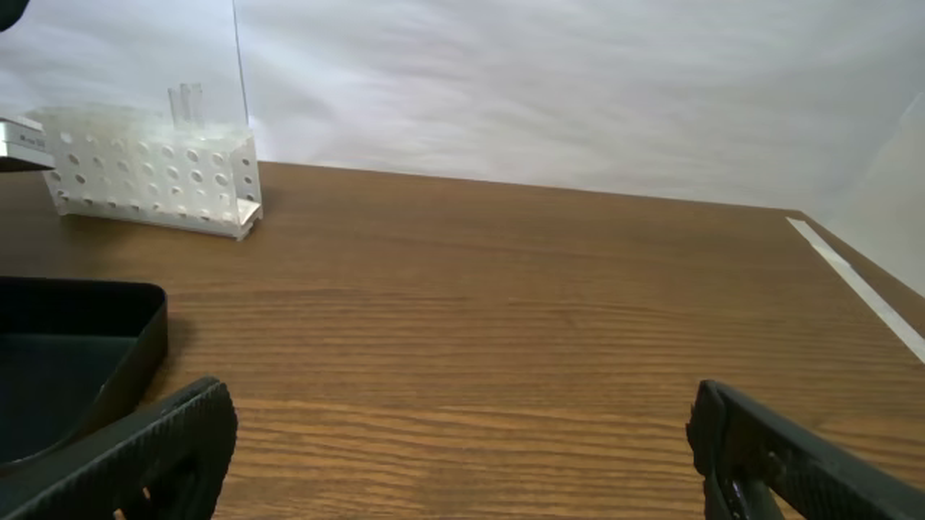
Euclidean distance, fingertips → the rack at (145, 171) in millimetres? Leave out the unit. Answer: 437
